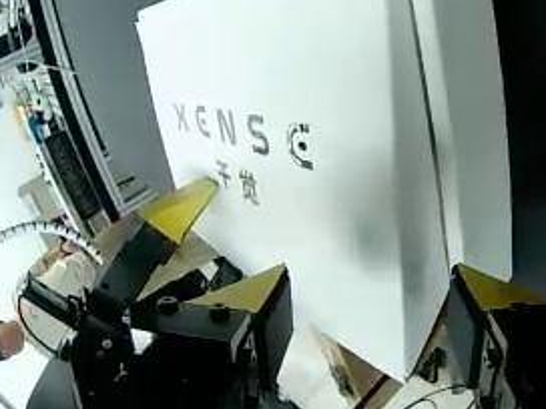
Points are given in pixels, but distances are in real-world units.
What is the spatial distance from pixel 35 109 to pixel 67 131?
40.7 cm

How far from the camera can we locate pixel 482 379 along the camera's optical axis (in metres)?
0.081

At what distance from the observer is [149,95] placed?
37.8 centimetres

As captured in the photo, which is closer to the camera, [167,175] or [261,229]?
[261,229]

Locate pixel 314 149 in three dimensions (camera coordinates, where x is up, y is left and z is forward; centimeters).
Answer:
(1.8, -1.3, 13.4)

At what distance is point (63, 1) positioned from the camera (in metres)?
0.535

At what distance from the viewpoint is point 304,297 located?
0.190 metres

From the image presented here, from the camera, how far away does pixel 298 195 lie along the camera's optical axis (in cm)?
15.4

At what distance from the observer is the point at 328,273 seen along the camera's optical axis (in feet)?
0.532

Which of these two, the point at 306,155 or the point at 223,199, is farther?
the point at 223,199

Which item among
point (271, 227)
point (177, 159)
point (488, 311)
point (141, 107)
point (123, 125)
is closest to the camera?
point (488, 311)

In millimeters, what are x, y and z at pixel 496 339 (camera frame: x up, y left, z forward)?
(-29, -43, 74)

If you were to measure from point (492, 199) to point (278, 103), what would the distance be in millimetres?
80

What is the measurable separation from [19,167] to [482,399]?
12.032 ft

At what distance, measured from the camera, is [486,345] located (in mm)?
79

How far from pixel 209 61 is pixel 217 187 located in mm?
68

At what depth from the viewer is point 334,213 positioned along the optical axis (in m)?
0.140

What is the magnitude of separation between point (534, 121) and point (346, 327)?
0.364 ft

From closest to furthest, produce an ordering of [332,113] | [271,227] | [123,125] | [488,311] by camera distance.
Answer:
[488,311], [332,113], [271,227], [123,125]

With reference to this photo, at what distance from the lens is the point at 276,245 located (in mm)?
188

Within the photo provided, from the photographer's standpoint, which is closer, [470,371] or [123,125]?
[470,371]

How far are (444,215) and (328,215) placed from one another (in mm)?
40

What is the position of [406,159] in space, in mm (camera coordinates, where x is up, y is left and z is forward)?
(12, -36, 109)
